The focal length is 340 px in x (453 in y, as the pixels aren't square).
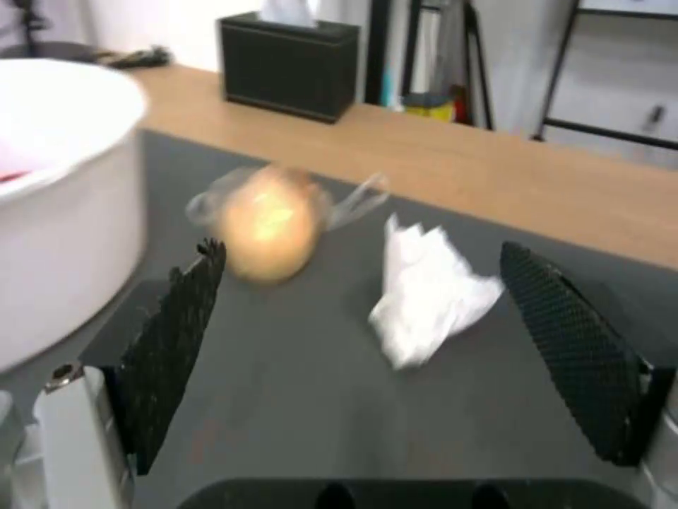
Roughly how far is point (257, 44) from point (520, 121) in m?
2.567

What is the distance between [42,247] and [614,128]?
3076mm

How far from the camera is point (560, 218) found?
385mm

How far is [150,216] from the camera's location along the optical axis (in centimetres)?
33.2

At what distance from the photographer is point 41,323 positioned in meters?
0.200

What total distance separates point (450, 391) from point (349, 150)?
0.311m

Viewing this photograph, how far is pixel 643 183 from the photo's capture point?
0.465 metres

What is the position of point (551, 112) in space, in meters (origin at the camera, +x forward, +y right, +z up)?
(2.463, 1.514, 0.767)

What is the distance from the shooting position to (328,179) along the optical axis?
15.96 inches

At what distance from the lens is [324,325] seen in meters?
0.255

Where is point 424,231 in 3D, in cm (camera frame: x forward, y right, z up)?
(34.7, 8.5, 1.8)

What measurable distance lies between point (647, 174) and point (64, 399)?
25.92 inches

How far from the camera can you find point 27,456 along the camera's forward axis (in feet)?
0.209

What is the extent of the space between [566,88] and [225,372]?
286.1 cm

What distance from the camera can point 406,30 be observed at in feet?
3.888

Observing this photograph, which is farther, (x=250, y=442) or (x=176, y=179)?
(x=176, y=179)

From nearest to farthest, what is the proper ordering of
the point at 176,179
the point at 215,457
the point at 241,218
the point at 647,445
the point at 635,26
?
the point at 647,445
the point at 215,457
the point at 241,218
the point at 176,179
the point at 635,26

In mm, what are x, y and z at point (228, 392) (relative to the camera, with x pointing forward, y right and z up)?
(214, -70, -64)

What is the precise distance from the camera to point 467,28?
2.274 m

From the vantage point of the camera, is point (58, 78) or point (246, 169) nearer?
point (58, 78)

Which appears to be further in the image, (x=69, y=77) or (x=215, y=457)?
(x=69, y=77)

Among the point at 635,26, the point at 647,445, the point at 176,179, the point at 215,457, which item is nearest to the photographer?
the point at 647,445

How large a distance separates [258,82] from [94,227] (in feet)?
1.277
